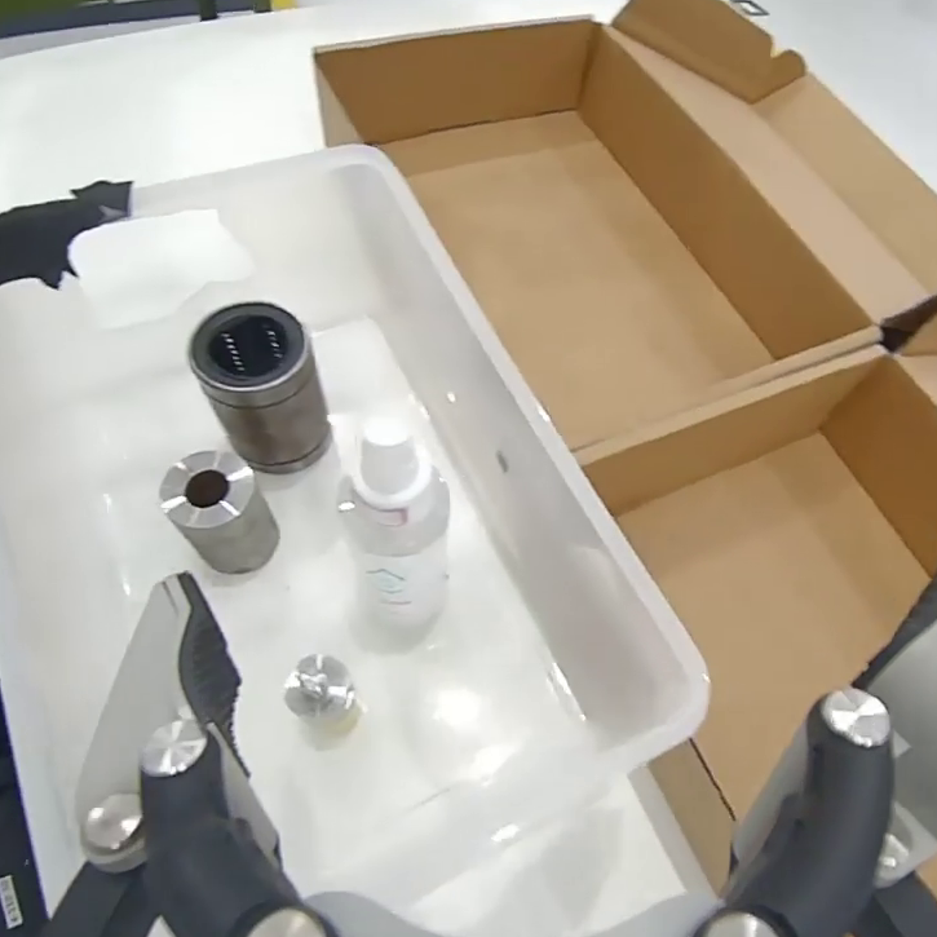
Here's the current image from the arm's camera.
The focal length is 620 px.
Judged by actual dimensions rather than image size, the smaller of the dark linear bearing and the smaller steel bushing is the smaller steel bushing.
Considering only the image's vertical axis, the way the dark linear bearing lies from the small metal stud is up.
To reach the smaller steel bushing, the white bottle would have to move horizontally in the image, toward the left.
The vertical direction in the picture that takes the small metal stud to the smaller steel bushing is up.
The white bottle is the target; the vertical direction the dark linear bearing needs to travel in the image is down.
